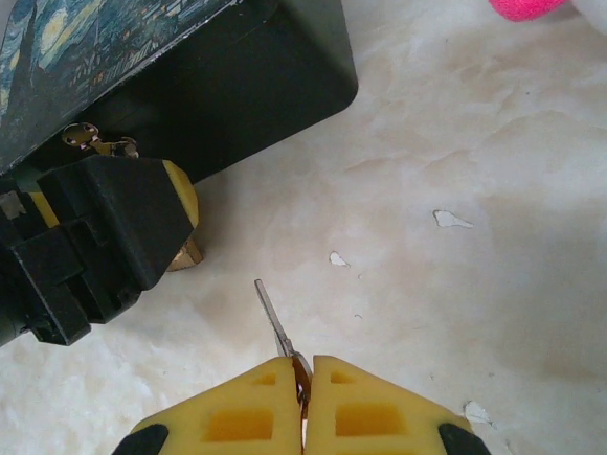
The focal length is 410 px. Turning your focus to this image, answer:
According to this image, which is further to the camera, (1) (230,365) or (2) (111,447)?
(2) (111,447)

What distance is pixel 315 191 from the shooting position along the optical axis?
0.687ft

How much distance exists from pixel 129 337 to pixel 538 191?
23.9 centimetres

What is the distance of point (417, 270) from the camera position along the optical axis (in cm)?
16.9

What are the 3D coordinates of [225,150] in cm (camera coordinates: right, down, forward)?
(-4.4, -4.4, 23.3)

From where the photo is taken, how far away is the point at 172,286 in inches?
9.81

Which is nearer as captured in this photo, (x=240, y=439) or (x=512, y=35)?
(x=240, y=439)

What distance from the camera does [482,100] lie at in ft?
0.57

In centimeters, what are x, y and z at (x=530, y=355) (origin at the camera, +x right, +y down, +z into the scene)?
(7.6, 4.3, 13.9)

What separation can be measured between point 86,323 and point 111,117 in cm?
9.9

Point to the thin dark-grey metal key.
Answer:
(275, 320)

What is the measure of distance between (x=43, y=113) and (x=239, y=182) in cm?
11.2

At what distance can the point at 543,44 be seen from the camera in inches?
6.54

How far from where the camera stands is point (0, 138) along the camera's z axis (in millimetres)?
247

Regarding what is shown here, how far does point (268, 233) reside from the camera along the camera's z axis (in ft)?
0.72

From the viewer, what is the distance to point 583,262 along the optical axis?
0.455ft

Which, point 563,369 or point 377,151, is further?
point 377,151

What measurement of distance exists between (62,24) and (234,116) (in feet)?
0.44
